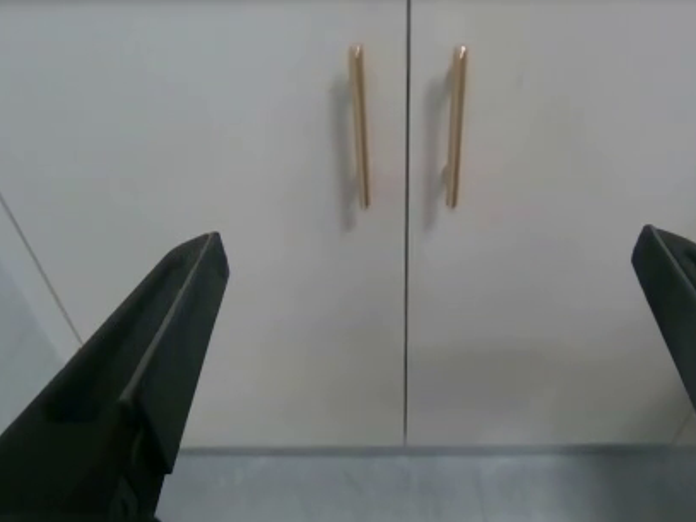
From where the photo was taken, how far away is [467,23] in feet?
1.395

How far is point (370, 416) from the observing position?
2.595 feet

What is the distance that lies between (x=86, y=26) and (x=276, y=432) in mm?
581

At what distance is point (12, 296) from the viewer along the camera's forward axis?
626mm

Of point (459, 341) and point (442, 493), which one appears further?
point (442, 493)

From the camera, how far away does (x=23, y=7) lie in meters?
0.436

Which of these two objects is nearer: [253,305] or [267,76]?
[267,76]

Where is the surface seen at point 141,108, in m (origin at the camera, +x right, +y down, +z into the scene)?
(-0.175, -0.130, 0.487)

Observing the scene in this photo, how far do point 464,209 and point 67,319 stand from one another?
0.469 metres

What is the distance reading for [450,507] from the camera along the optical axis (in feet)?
2.903

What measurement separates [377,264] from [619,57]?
300 millimetres

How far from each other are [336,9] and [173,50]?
13.4cm

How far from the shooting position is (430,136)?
1.615 ft

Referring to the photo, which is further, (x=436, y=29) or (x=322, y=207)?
(x=322, y=207)

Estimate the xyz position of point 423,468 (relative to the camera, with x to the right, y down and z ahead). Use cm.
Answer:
(13.0, 35.5, 93.9)

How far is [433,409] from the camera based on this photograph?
77.6 cm

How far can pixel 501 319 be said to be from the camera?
0.646 m
